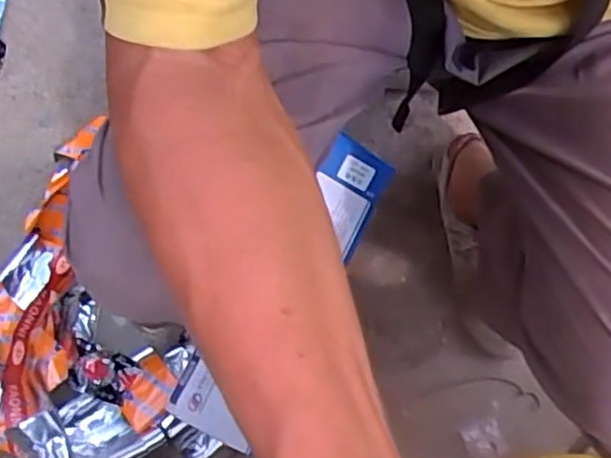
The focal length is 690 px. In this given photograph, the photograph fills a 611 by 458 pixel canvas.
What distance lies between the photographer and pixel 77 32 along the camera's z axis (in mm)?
865

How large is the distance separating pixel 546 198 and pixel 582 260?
56 millimetres

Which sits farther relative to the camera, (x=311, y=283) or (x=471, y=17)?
(x=471, y=17)

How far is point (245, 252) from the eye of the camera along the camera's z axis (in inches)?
10.58

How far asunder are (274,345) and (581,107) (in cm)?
39.2

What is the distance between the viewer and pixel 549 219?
20.70 inches

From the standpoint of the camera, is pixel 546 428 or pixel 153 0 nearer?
pixel 153 0

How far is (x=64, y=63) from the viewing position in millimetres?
857

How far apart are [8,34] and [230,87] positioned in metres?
0.68

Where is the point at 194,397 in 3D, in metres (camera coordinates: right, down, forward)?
(-0.119, 0.180, 0.739)

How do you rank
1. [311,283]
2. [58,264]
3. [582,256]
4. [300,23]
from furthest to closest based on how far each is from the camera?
[58,264]
[582,256]
[300,23]
[311,283]

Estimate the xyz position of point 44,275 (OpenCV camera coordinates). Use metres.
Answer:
(-0.306, 0.054, 0.790)

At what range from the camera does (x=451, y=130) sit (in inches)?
36.25

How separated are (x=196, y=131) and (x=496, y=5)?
0.996 ft

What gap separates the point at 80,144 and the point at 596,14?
0.57m

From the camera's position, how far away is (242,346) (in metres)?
0.26

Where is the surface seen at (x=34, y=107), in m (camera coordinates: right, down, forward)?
(-0.343, -0.154, 0.846)

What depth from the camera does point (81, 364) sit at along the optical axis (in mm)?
763

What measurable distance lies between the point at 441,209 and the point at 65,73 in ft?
1.65

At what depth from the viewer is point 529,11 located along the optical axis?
1.651ft

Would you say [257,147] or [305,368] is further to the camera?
[257,147]

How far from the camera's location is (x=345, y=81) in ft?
1.54

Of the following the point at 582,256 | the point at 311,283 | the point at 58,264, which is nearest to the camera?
the point at 311,283
